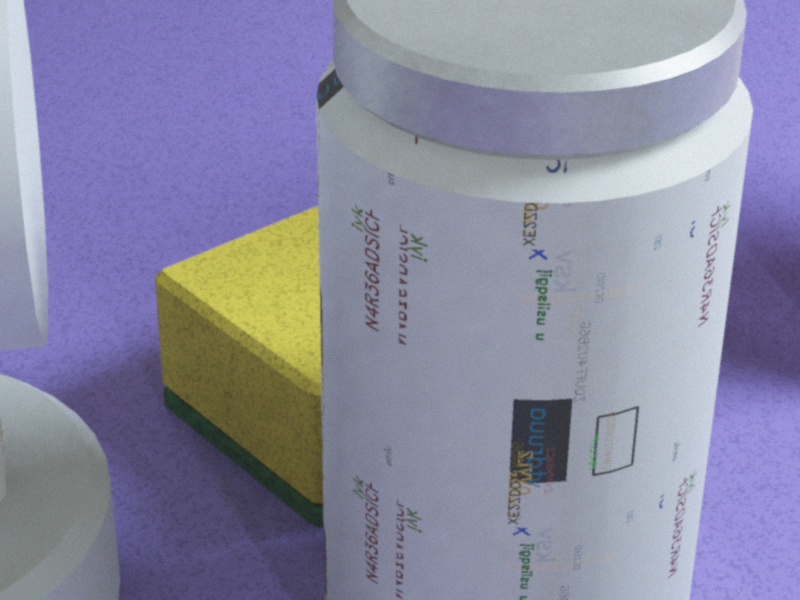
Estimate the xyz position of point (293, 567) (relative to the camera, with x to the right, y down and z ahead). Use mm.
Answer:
(-24, 60, 405)

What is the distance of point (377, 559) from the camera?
34.4cm

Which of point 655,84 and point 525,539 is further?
point 525,539

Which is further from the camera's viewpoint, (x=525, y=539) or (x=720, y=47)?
(x=525, y=539)

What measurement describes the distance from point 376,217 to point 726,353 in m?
0.197

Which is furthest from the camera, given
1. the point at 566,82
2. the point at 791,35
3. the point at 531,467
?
the point at 791,35

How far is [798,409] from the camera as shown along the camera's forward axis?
1.496ft

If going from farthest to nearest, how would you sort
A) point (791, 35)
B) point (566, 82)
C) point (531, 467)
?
1. point (791, 35)
2. point (531, 467)
3. point (566, 82)

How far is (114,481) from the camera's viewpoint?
0.430 meters

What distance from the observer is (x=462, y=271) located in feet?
0.978

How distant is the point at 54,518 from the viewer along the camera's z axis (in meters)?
0.364

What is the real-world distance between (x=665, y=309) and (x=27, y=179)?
11.4 centimetres

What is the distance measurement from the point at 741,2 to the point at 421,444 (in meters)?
0.094

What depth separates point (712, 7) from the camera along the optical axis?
303 mm

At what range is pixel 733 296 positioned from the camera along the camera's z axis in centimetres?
49.9

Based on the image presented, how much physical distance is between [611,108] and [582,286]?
3.1cm

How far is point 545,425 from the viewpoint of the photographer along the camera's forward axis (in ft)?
1.025

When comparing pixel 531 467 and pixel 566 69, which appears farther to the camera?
pixel 531 467

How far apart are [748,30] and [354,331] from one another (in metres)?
0.363

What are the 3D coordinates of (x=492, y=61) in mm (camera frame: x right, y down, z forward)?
(14, -37, 285)

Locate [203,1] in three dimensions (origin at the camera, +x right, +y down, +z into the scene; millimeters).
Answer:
(-71, -108, 661)

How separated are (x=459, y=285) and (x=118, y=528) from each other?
14.8 centimetres

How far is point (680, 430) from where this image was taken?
1.076ft
